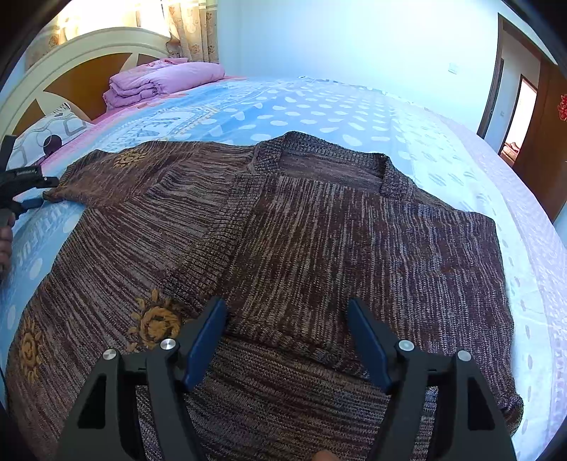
**Do you have the bed in sight? Yes or no?**
Yes.

**Depth to point (448, 273), please. [inches] Leave out the unit.**
4.9

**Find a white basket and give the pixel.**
Not in view.

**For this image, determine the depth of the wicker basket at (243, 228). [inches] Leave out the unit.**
Not in this picture.

**How far is point (256, 395) from me, looking through this camera? [inches] Leave out the unit.**
3.2

**Locate the sweater with one point.**
(319, 248)

